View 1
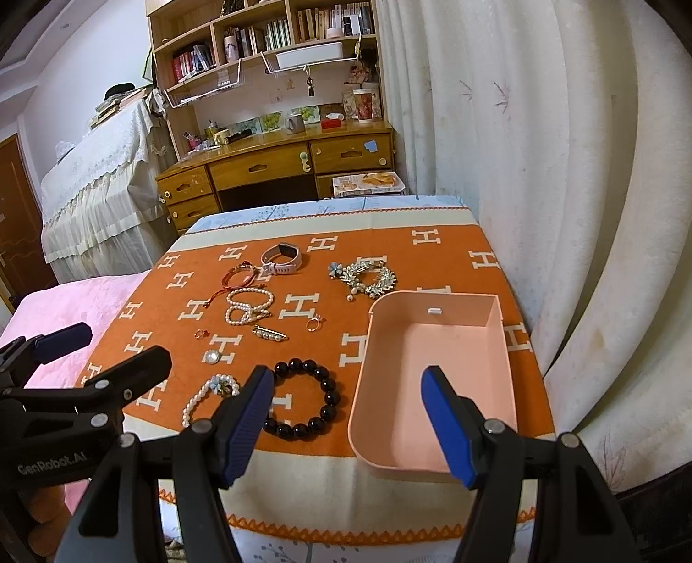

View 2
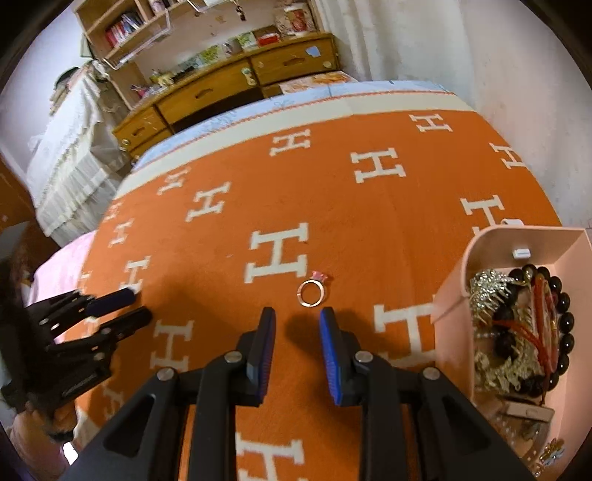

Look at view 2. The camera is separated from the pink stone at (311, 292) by 14 centimeters.
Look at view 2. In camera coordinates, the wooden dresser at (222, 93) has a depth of 76 centimeters.
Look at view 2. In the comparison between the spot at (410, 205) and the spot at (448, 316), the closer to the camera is the spot at (448, 316).
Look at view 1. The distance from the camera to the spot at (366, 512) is 16 centimeters.
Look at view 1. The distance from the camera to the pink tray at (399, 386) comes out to 25 centimeters.
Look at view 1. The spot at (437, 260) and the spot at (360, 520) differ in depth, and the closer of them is the spot at (360, 520).
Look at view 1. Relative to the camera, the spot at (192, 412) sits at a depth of 25 centimeters.
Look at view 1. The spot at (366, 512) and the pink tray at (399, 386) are 12 centimeters apart.
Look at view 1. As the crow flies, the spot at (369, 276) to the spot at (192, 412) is 28 centimeters.
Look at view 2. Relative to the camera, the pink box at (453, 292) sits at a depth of 8 centimeters.
